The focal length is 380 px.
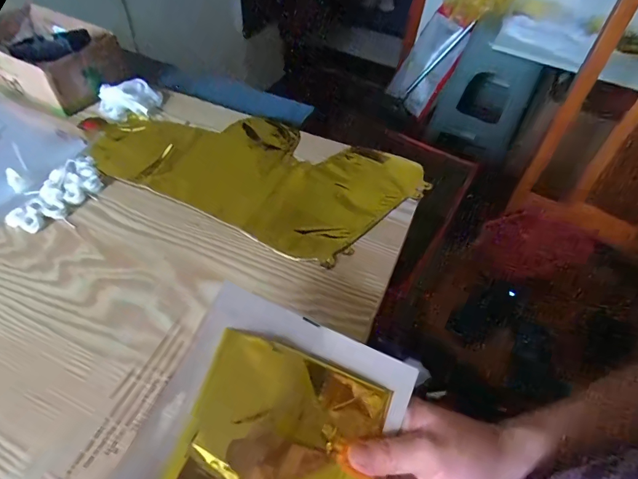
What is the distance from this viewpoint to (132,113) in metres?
0.55

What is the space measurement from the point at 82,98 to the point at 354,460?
57.8cm

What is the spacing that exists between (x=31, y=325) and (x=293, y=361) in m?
0.25

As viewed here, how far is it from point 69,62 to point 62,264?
310 millimetres

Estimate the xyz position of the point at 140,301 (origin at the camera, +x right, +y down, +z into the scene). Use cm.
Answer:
(-17.1, 5.9, 36.2)

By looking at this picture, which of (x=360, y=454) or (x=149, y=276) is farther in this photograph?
(x=149, y=276)

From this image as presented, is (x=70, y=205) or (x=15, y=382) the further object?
(x=70, y=205)

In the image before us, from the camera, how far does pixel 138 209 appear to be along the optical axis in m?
0.44

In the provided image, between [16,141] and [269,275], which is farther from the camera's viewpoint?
[16,141]

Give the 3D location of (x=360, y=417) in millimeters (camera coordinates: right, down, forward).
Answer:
(30, 128, 273)

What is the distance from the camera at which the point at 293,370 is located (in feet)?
0.91

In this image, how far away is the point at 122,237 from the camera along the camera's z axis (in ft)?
1.34

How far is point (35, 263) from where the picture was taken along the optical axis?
381 millimetres

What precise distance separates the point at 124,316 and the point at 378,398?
241 millimetres

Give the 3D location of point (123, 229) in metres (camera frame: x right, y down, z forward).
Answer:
(-0.215, -0.010, 0.415)

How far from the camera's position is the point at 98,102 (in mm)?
552

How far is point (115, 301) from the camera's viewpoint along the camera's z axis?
1.178 feet

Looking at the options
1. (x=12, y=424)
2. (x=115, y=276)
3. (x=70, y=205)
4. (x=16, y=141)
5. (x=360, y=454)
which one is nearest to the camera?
(x=360, y=454)

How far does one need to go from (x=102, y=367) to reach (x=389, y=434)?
240mm

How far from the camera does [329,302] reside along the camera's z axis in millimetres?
372

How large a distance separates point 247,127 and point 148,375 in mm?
363

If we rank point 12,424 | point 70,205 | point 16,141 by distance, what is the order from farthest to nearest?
point 16,141, point 70,205, point 12,424

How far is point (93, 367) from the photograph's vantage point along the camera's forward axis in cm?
32.0
